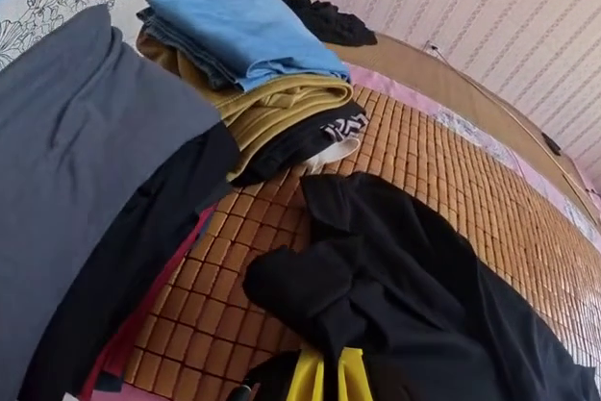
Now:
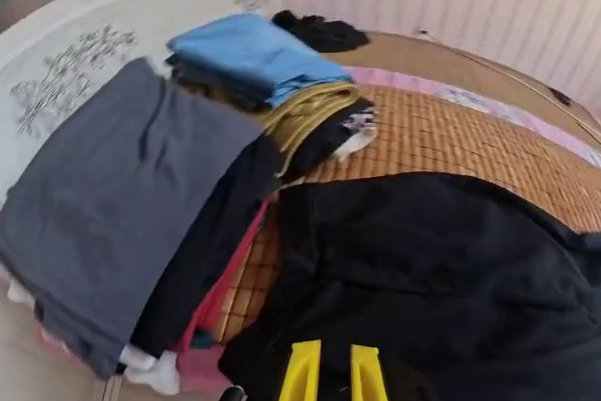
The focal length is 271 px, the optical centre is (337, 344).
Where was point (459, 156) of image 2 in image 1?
[443, 191]
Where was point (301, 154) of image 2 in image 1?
[265, 156]
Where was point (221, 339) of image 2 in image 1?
[131, 381]
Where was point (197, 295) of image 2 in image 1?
[99, 336]
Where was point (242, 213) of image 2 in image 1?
[168, 232]
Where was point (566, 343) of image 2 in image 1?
out of view
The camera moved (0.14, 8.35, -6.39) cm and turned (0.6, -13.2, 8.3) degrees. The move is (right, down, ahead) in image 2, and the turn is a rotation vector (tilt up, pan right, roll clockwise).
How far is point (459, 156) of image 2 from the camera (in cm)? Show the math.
Match in image 1: (443, 191)
Lens distortion: too large to triangulate
Depth by eye ~ 52.9 cm
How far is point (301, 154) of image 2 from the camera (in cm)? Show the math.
Match in image 1: (265, 156)
Lens distortion: too large to triangulate
Depth by eye ~ 41.2 cm
